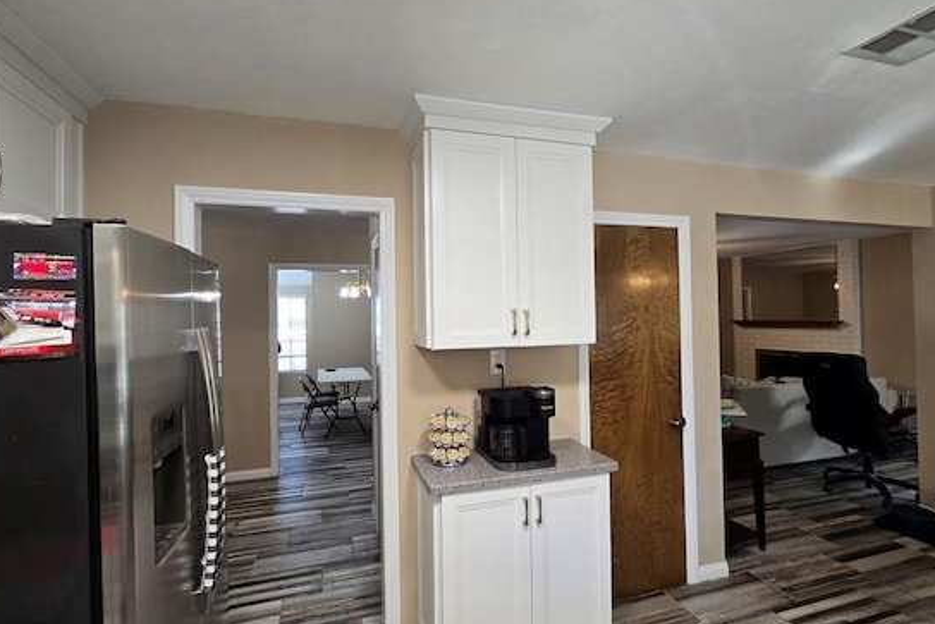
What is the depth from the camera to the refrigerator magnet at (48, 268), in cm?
100.5
